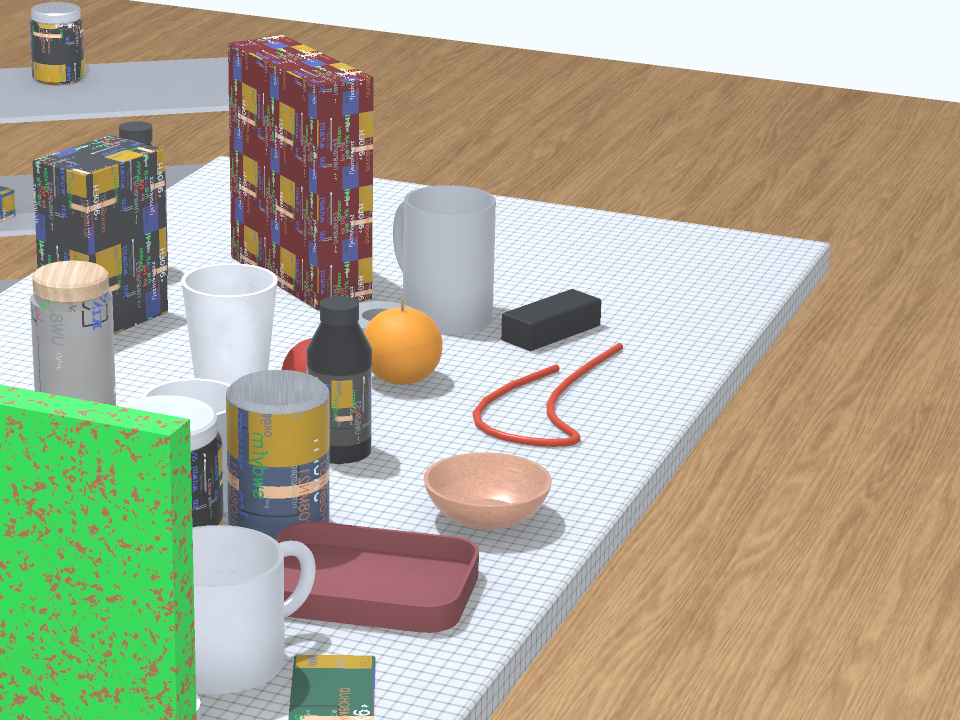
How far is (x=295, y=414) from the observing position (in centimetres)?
180.7

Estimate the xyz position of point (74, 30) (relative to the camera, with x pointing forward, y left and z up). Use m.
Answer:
(3.460, 0.548, 0.445)

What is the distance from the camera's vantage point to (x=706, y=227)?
8.243ft

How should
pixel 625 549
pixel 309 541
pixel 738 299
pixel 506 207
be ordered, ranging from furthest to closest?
pixel 625 549, pixel 506 207, pixel 738 299, pixel 309 541

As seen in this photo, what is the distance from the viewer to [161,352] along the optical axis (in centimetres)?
218.2

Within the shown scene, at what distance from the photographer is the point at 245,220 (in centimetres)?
236.3

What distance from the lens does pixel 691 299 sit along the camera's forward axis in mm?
2328

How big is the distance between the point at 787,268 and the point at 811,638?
4.644ft

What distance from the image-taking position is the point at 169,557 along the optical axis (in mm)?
1160

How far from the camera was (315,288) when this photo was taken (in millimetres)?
2275

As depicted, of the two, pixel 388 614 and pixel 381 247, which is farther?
pixel 381 247

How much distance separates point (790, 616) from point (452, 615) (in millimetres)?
2114

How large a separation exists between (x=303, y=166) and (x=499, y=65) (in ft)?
14.12

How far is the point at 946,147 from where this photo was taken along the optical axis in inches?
234.19

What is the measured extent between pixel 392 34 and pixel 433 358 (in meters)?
4.74

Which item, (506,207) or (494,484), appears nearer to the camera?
(494,484)

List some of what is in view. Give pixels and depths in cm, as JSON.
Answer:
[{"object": "can", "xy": [277, 450], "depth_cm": 181.4}, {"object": "jar", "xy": [73, 331], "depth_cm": 193.1}]

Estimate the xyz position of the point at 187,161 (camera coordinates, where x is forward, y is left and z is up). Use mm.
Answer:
(5725, 654, 444)
